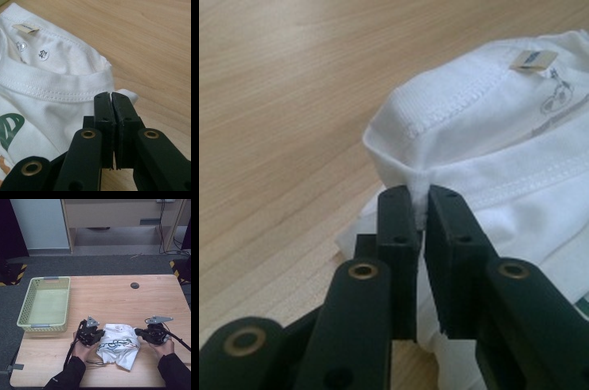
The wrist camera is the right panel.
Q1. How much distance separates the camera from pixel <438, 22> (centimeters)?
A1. 25.1

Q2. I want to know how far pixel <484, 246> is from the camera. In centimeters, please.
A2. 7.6

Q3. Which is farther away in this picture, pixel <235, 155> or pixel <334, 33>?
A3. pixel <334, 33>

